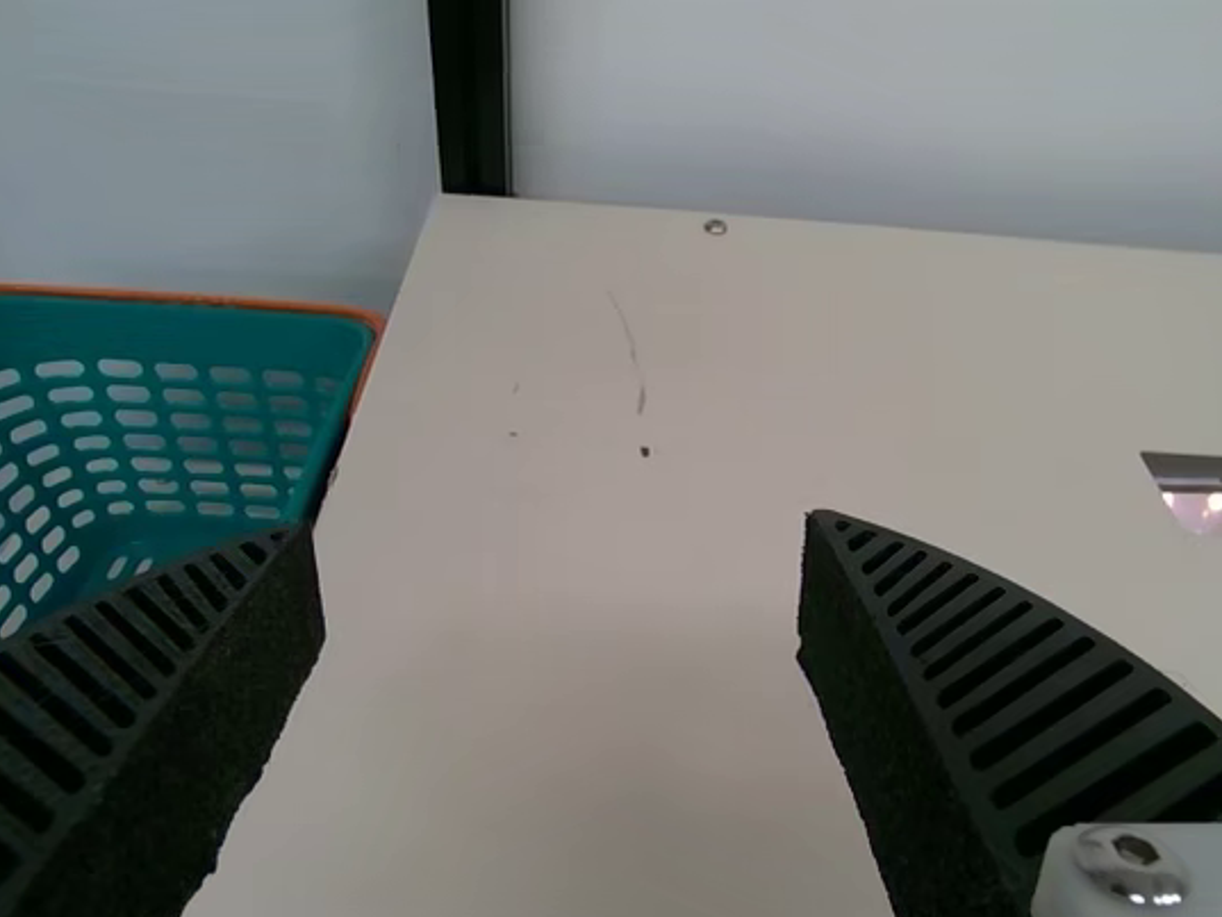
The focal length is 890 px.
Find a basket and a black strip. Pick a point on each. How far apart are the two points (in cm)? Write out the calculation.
Basket: at (83, 438), depth ≈ 56.9 cm
Black strip: at (463, 114), depth ≈ 50.5 cm
Difference in the image plane ≈ 31.3 cm
Depth difference = 56.9 - 50.5 = 6.4 cm
Straight-line distance = √(difference in the image plane² + depth difference²) = √(31.3² + 6.4²) = 31.9 cm
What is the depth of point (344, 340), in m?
0.518
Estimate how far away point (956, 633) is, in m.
0.101
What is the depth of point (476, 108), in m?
0.502
